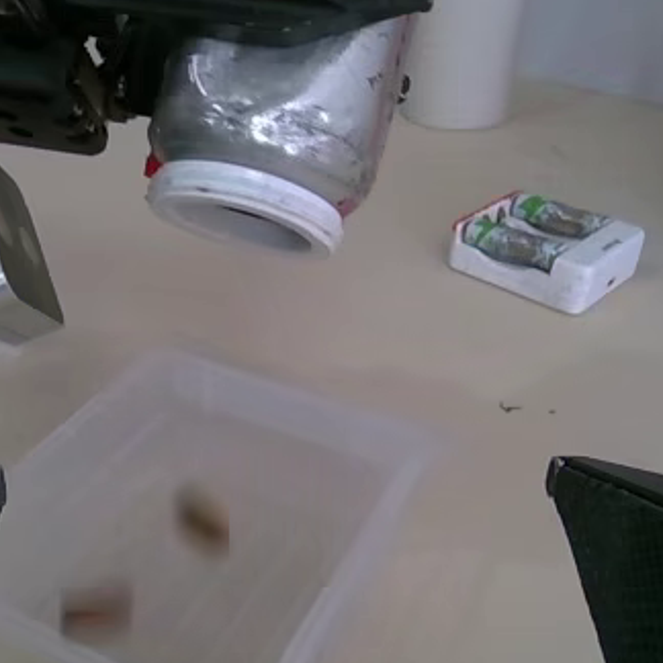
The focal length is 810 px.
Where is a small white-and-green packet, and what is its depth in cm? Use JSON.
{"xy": [549, 250], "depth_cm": 37.1}
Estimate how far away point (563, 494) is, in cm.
10.0
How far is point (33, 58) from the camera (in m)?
0.16
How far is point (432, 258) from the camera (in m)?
0.43
